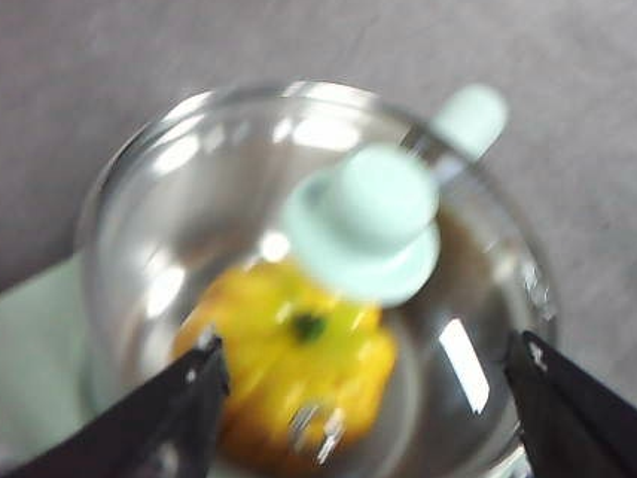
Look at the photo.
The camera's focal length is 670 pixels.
How much farther away does point (x=630, y=213) sit than point (x=375, y=331)? Around 233 millimeters.
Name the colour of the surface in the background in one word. Grey
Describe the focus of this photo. The whole photo is blurry, with the objects looking soft and smeared.
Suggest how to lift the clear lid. Grip it by the knob on top and lift it straight up.
Depth reading at the pumpkin at (x=292, y=364)? Around 242 millimeters.
Tell me the distance between point (x=375, y=331) and the lid at (x=360, y=221). Around 84 millimeters.
